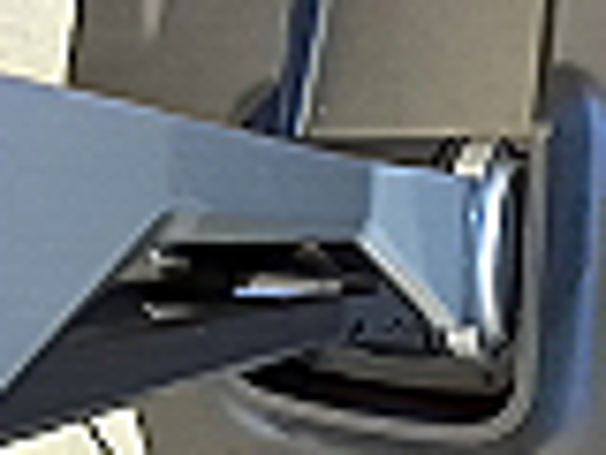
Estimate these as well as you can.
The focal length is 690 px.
Give an estimate of the distance between the spot at pixel (329, 375) and the spot at pixel (488, 216).
Options: 5 inches | 21 inches | 8 inches | 13 inches
8 inches
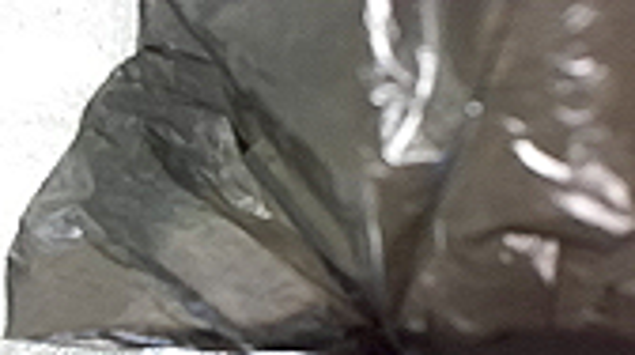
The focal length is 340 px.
Give an estimate of the distance between the spot at pixel (213, 186) and the spot at pixel (266, 205). Round it.
1 inch
